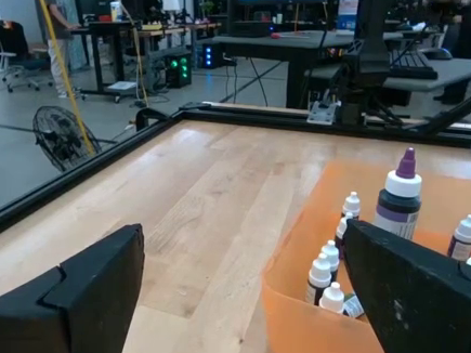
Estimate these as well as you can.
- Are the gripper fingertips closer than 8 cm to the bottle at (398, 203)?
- no
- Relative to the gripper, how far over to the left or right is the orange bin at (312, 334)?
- 5.7 cm to the right
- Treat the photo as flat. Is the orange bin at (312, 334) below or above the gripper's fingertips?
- below
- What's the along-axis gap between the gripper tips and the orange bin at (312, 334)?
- ~7.9 cm
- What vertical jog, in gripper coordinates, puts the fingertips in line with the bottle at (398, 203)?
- 5.6 cm down
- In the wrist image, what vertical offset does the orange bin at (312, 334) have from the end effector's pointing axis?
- 12.1 cm down
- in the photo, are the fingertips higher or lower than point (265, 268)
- higher
